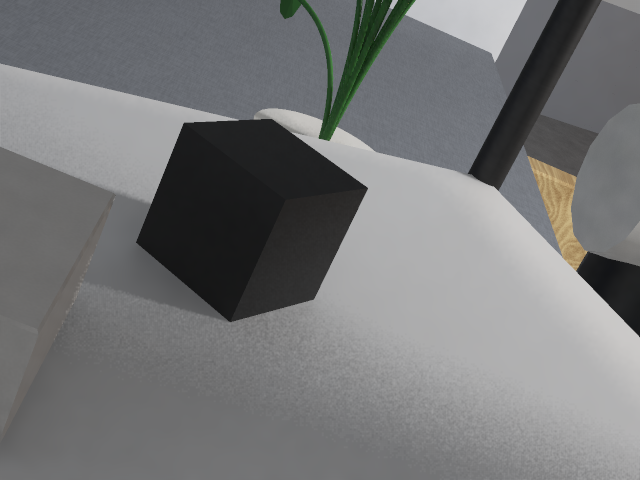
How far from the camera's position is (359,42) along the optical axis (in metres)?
0.754

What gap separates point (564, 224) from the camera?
1.744 meters

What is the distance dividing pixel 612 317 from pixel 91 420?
0.946 feet

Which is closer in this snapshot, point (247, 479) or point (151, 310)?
point (247, 479)

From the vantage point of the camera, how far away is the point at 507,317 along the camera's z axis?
0.463m

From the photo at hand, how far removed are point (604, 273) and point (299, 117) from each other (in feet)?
0.818

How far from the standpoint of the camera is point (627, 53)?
4.439 m

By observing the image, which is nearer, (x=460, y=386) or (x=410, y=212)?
(x=460, y=386)

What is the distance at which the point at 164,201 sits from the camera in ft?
1.240

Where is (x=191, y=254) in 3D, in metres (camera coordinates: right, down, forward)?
(-0.042, 0.005, 0.374)

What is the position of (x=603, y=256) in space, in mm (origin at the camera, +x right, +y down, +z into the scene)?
(177, 10, 708)

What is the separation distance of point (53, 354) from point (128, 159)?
0.145 meters

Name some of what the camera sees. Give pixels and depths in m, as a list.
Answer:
- block (249, 215): 0.358 m

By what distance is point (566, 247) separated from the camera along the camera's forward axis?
175.9 cm

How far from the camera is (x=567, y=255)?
1765 millimetres

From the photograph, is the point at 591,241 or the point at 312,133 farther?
the point at 312,133

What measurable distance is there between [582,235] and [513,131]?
15.1 cm

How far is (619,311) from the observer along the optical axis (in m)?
0.709
